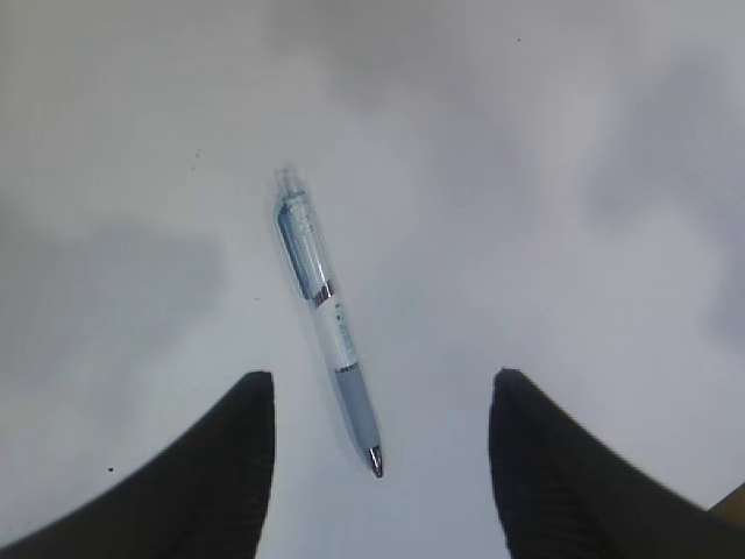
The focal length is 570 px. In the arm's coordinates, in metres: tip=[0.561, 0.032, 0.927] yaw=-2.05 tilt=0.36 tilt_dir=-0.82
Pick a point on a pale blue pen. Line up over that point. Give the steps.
Pale blue pen: pixel (296, 218)
Where the gripper would land: (341, 320)
Error right in the image ≈ -0.020 m
Error up in the image ≈ 0.046 m
Image right, in the arm's axes = (cos(yaw), sin(yaw)) = (cos(-2.05), sin(-2.05)) = (-0.461, -0.887)
Image up, in the arm's axes = (-sin(yaw), cos(yaw)) = (0.887, -0.461)
Move = error right · image right + error up · image up = -0.020 · (-0.461, -0.887) + 0.046 · (0.887, -0.461) = (0.050, -0.003) m
Target = tip + move = (0.561, 0.032) + (0.050, -0.003) = (0.611, 0.029) m
Distance to move = √(0.050² + (-0.003)²) = 0.050 m
Lined up already (within 0.02 m)? 0.050 ≥ 0.02, so no
